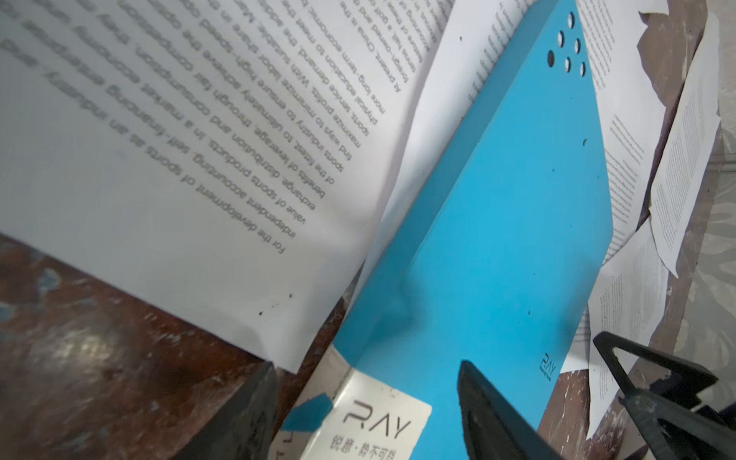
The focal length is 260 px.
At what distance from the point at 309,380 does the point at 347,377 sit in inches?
0.81

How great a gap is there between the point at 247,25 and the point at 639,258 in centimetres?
47.2

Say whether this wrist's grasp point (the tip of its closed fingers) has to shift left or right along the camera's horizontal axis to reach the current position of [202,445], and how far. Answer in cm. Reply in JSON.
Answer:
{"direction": "left", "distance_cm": 3.8}

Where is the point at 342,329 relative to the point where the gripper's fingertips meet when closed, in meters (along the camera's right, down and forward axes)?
(-0.009, -0.012, 0.012)

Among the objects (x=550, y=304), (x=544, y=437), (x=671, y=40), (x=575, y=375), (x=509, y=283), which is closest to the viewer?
(x=509, y=283)

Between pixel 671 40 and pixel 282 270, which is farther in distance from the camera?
pixel 671 40

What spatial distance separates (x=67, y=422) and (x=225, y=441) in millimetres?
50

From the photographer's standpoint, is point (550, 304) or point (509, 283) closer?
point (509, 283)

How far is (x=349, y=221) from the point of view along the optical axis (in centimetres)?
10.7

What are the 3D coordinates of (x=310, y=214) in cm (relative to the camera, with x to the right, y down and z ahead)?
(-2.1, -0.5, 9.9)

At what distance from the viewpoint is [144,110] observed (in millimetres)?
71

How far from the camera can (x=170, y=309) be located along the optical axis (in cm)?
8.0

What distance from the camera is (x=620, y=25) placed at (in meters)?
0.218

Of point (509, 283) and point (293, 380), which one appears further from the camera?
point (509, 283)

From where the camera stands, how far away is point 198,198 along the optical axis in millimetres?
80

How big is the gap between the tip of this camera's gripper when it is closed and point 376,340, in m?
0.013

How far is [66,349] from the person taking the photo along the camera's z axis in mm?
69

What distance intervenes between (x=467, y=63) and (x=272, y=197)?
116 mm

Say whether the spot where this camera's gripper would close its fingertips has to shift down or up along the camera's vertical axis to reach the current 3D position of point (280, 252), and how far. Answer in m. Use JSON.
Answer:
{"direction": "up", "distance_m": 0.043}

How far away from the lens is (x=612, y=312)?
11.81 inches

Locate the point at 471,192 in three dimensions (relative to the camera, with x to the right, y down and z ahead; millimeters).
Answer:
(48, -16, 118)

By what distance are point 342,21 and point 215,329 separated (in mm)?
113

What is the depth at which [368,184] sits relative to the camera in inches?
4.36

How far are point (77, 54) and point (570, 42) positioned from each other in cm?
21.3

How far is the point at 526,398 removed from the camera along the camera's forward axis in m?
0.190

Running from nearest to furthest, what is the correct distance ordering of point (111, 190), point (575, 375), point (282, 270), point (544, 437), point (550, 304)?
point (111, 190) < point (282, 270) < point (550, 304) < point (544, 437) < point (575, 375)

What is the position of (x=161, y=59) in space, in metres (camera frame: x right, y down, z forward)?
(-0.057, -0.044, 0.072)
